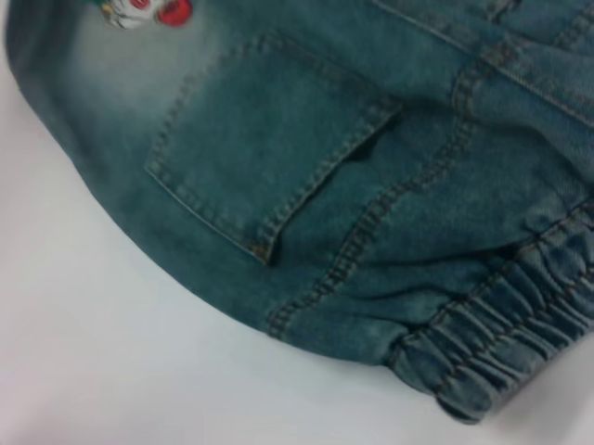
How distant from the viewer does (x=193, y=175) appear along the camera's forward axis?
1.045 feet

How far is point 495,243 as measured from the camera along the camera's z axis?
0.241 m

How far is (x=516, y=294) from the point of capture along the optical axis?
0.236 m

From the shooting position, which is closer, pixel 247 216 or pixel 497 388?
pixel 497 388

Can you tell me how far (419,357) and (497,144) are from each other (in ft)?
0.325

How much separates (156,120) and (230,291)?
0.129m

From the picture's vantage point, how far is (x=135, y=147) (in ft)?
1.146

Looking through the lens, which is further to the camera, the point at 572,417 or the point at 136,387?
the point at 136,387

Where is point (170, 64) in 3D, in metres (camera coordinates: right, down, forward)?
(-0.086, -0.104, 0.368)

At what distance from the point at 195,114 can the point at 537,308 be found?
21.6 cm

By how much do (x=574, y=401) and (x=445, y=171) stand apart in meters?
0.108

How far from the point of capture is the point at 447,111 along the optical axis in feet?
0.853

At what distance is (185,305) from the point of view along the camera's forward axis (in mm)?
298

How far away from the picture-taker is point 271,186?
0.955 feet

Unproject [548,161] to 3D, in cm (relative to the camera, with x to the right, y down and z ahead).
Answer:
(10.3, -2.6, 23.7)

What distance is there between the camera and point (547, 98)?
0.231m

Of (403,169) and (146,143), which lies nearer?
(403,169)

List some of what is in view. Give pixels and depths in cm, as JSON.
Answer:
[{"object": "waistband", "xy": [501, 344], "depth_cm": 23.3}]
